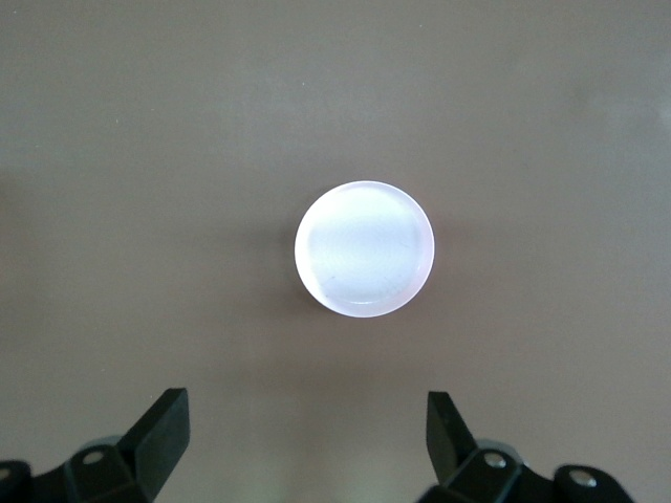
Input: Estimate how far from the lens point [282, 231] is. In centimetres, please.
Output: 54.9
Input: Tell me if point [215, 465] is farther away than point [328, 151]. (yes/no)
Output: yes
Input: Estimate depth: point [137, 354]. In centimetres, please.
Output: 58.3
